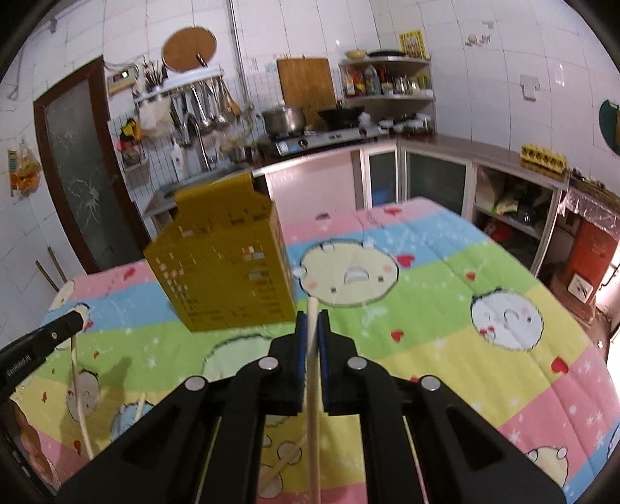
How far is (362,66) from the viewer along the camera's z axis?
4.699ft

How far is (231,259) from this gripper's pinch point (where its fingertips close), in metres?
0.133

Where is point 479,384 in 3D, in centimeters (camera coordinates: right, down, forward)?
(15.6, 11.9, 15.4)

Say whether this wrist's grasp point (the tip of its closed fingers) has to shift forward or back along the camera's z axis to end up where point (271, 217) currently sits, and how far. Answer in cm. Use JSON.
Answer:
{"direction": "forward", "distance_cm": 10.0}

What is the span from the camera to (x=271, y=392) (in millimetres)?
64

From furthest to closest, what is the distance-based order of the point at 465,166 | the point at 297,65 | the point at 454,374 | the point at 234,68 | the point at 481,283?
the point at 297,65, the point at 234,68, the point at 465,166, the point at 481,283, the point at 454,374

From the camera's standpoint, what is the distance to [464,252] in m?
0.300

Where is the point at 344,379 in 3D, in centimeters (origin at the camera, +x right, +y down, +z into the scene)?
(1.1, 4.1, 7.1)

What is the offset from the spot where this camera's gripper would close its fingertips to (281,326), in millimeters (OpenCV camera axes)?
(-36, 49, 146)

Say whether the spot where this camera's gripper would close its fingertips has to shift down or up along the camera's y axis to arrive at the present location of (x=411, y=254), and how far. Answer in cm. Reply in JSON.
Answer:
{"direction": "up", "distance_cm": 3.7}

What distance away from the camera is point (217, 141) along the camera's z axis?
1327 millimetres

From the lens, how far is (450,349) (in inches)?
7.63

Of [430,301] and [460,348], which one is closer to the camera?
[460,348]

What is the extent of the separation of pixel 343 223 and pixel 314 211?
951 millimetres

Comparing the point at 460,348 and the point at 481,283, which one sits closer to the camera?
the point at 460,348

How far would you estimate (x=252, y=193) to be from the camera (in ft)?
0.895

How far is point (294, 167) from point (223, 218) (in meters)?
0.977

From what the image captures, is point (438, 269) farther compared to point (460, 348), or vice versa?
point (438, 269)

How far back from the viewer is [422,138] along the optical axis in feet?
4.426

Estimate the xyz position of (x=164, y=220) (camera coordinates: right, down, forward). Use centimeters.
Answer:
(-70.8, -16.7, 99.1)

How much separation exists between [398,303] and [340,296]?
0.073 metres

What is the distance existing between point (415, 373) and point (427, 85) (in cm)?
203.8

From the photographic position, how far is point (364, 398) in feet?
0.198

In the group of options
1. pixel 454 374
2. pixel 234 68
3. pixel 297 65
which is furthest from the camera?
pixel 297 65

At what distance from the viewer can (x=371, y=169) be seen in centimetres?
137.3

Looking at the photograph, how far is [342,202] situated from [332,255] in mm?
1127

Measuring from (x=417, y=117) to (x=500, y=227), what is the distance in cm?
109.7
